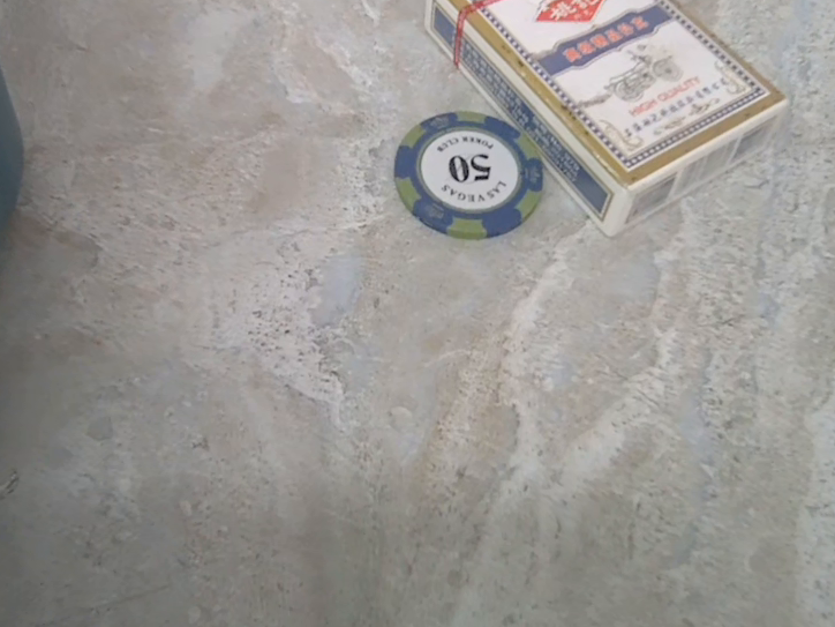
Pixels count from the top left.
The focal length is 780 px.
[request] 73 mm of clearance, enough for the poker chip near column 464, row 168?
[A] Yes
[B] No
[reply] [A] Yes
